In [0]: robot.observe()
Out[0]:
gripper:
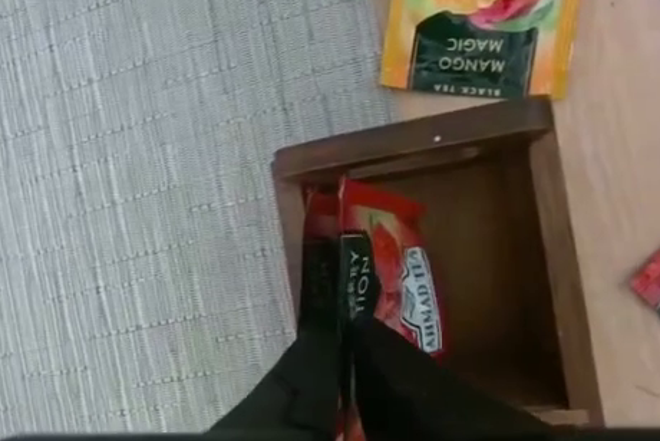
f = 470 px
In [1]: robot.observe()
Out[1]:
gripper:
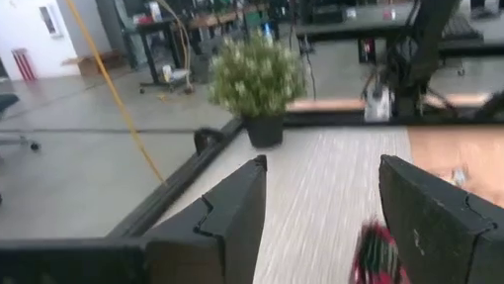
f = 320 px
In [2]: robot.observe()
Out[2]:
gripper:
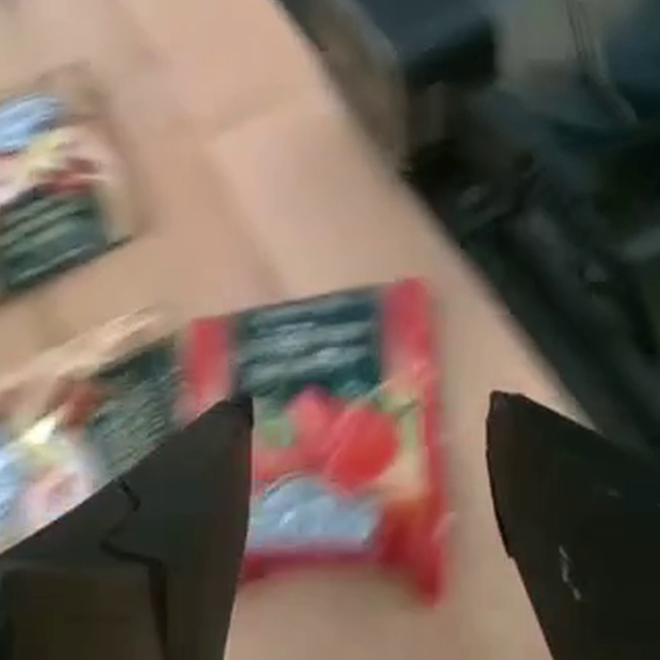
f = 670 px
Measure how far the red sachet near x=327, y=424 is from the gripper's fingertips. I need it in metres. 0.055 metres
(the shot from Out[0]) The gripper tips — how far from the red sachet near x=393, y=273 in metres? 0.022 metres
